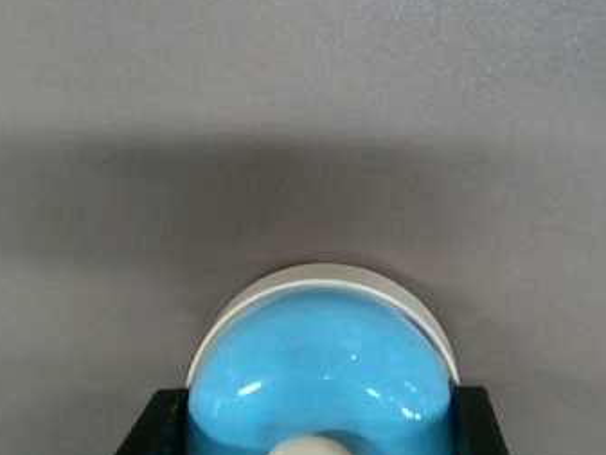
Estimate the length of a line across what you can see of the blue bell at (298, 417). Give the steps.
True span ≈ 5.3 cm
Opposite edges: (189, 411), (451, 427)
Span in pixels = √((451 - 189)² + (427 - 411)²) = 262 px
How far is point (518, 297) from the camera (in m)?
0.171
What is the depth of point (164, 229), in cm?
17.0
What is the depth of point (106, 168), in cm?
16.7
